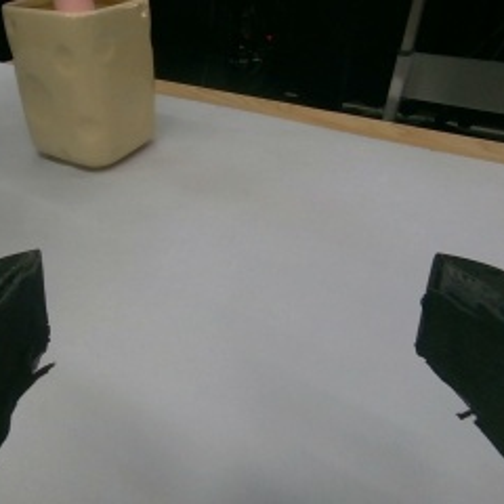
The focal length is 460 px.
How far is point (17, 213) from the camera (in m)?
0.304
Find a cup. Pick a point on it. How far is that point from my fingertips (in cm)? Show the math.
Where the fingertips would meet: pixel (222, 278), depth ≈ 11.2 cm
Cup: pixel (82, 87), depth ≈ 30.5 cm
Ahead = object depth − fingertip depth = 30.5 − 11.2 = 19.3 cm
Right of the fingertips ≈ -7.8 cm
Down from the fingertips ≈ -11.7 cm
Straight-line distance = √(ahead² + right² + down²) = √(19.3² + (-7.8)² + (-11.7)²) = 23.9 cm
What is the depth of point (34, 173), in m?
0.348
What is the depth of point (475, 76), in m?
1.432
